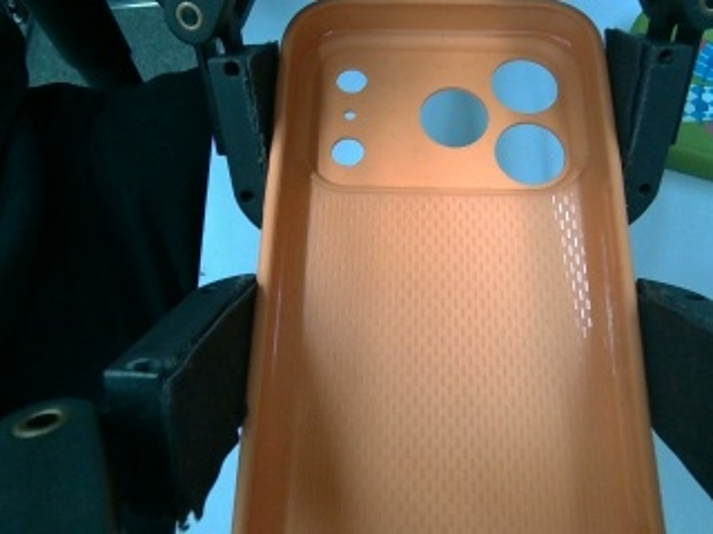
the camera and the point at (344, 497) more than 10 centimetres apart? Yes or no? no
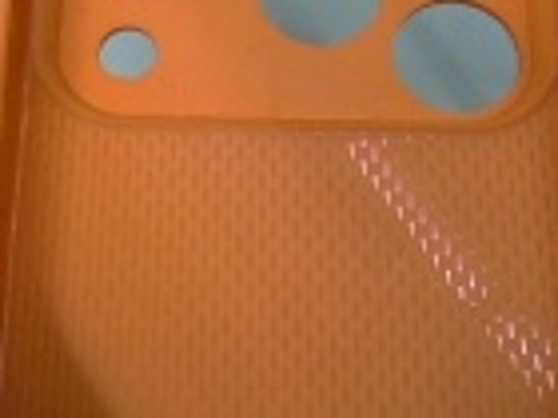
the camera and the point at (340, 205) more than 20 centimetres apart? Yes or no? no
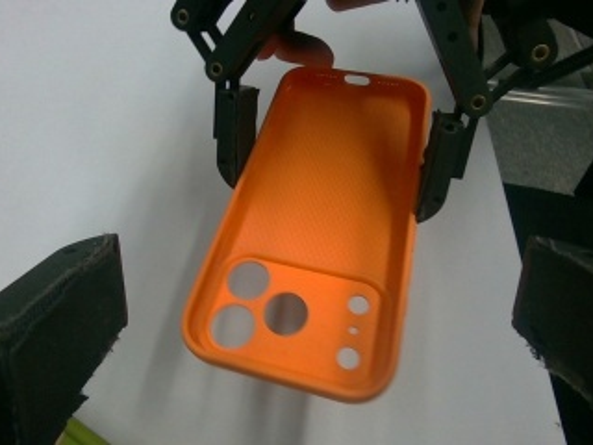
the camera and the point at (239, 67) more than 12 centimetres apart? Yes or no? yes
